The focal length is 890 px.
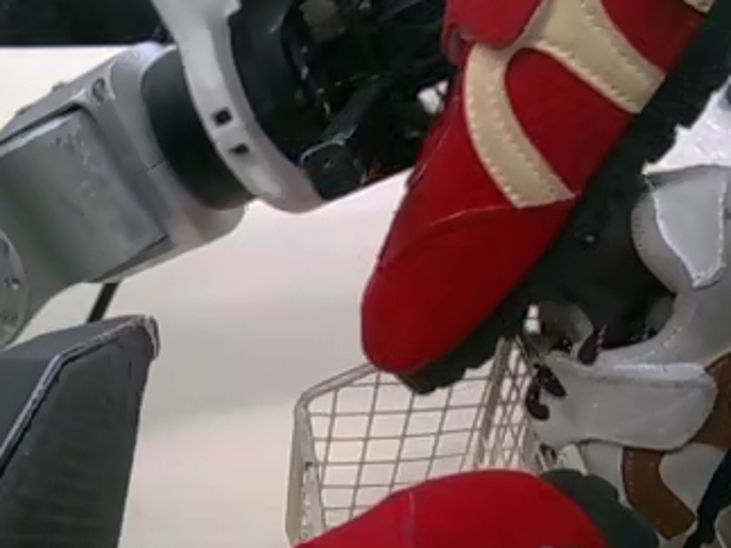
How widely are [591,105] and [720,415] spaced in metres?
0.077

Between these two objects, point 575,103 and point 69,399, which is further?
point 575,103

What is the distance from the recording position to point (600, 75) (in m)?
0.156

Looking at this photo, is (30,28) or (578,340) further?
(30,28)

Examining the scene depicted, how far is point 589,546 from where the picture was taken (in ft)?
0.479

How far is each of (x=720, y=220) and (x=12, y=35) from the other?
0.926 metres

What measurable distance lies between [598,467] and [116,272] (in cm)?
14.4

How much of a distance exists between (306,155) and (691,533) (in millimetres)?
132

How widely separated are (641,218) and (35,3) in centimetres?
90.7

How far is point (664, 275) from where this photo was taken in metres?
0.183

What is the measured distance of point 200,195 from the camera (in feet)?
0.817

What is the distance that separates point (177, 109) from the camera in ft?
0.772

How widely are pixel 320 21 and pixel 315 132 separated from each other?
0.087 ft

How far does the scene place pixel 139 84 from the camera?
0.240 metres

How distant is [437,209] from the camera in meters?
0.177

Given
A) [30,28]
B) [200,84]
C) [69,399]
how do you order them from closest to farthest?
[69,399], [200,84], [30,28]

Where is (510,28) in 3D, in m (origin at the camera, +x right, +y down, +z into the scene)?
(0.025, -0.043, 0.157)

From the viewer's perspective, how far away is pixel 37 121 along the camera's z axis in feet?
0.804

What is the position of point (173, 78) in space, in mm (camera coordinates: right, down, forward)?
(-50, -51, 235)

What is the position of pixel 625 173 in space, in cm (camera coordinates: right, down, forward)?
(4.9, -1.9, 16.7)

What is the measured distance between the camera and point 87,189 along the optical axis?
0.242 metres

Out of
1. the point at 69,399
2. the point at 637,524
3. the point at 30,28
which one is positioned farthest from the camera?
the point at 30,28

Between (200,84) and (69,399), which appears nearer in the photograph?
(69,399)
